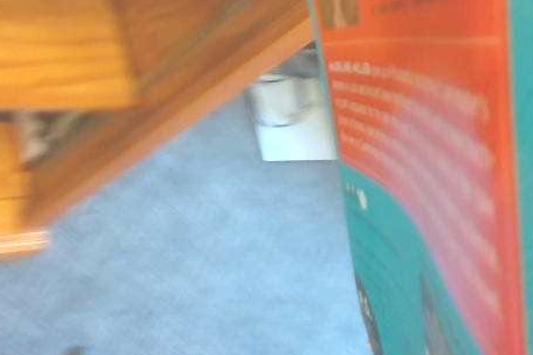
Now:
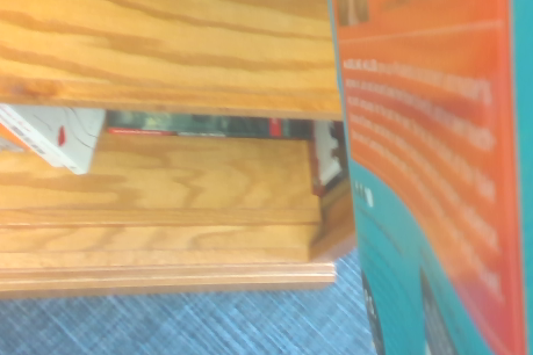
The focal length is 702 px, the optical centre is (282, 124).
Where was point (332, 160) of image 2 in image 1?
[33, 140]
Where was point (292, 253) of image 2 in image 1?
[1, 226]
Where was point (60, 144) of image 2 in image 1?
out of view
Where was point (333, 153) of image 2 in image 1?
[36, 134]
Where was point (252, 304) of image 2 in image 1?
out of view
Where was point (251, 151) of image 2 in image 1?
out of view
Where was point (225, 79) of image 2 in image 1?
out of view
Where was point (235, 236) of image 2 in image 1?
out of view
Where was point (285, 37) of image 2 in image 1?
out of view
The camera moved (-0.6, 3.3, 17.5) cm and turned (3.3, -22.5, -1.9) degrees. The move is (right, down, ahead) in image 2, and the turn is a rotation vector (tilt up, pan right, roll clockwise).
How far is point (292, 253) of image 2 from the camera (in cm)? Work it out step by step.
Match in image 1: (1, 226)
Lens distortion: small
Corrected for the turn = (1, 226) rotated by (-3.3, 22.5, 1.9) degrees = (286, 255)
Parallax in x = 286 - 292 = -6 px, too small to triangulate
Estimated depth ≈ 105.7 cm
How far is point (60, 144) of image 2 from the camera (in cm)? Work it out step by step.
Match in image 1: out of view, so can't triangulate
Estimated depth ≈ 90.0 cm
